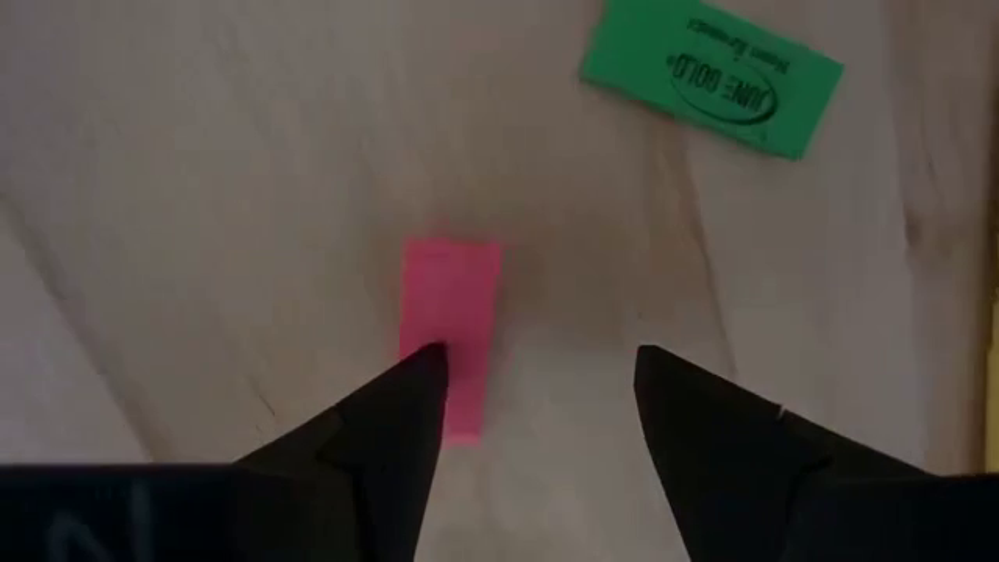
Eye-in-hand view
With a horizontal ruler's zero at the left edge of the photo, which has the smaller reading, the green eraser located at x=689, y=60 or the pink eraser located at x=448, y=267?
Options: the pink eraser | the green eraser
the pink eraser
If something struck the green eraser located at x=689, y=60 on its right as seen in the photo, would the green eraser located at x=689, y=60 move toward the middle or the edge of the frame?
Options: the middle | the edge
the middle
